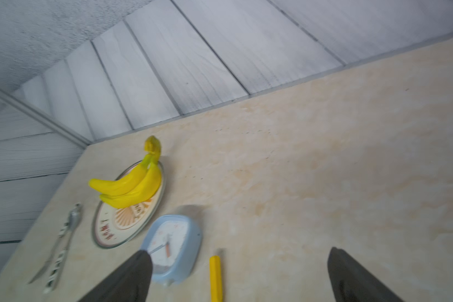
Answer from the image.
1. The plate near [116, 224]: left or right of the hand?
left
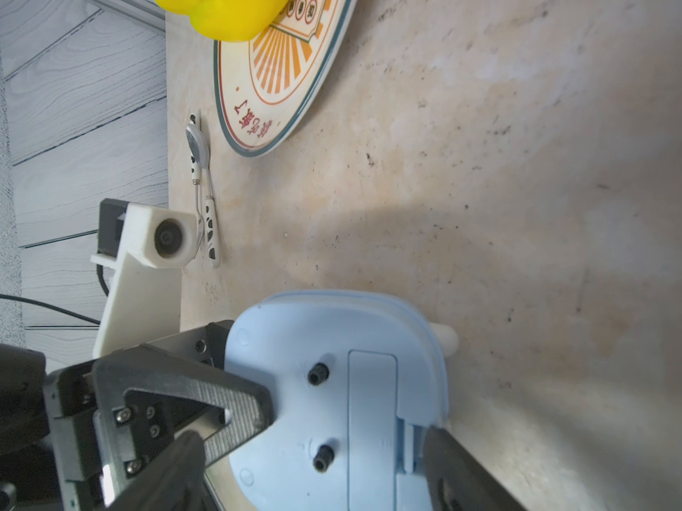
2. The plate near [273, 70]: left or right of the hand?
left
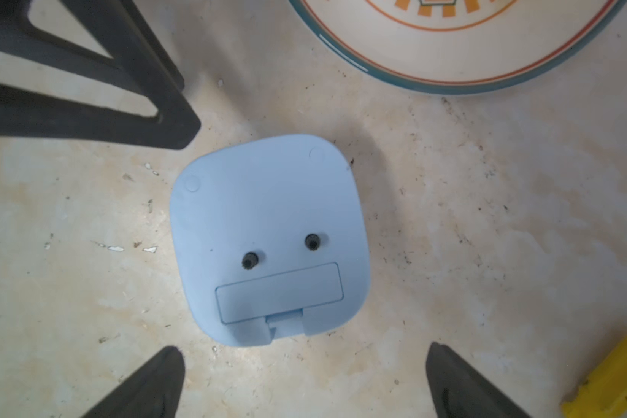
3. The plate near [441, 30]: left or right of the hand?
right
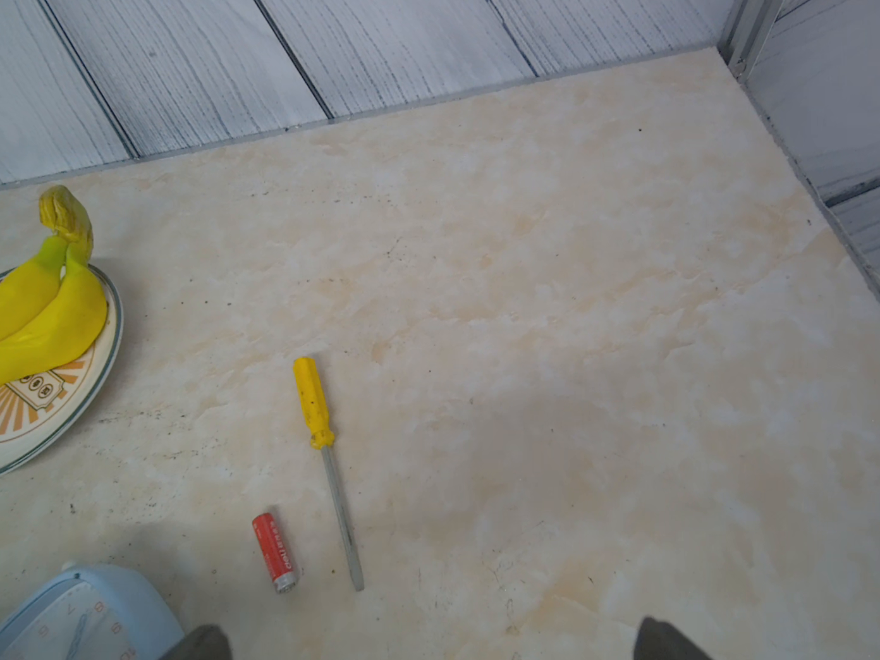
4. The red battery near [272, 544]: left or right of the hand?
left
